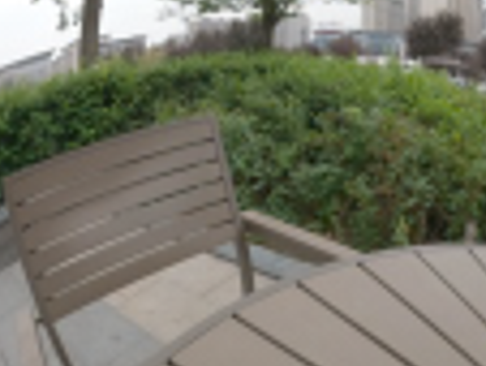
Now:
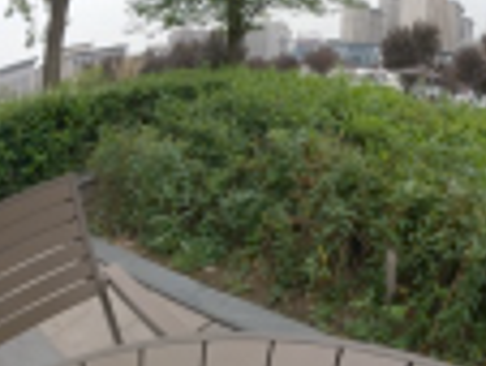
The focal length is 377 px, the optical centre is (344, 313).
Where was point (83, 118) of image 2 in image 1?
[131, 96]
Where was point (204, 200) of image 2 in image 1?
[274, 173]
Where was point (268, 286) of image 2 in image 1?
hidden
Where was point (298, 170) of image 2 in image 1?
[378, 145]
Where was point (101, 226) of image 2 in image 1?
hidden
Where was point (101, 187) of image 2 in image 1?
hidden
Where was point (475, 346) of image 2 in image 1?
out of view
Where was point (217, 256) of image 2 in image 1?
hidden
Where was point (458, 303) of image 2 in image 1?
out of view
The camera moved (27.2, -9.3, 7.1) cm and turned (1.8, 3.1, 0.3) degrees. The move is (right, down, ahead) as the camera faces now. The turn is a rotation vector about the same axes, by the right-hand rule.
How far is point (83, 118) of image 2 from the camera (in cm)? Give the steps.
Match in image 1: (131, 96)
Lens distortion: too large to triangulate
Estimated depth: about 221.2 cm
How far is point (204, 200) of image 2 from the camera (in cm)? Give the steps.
Match in image 1: (274, 173)
Lens distortion: too large to triangulate
Estimated depth: about 194.3 cm
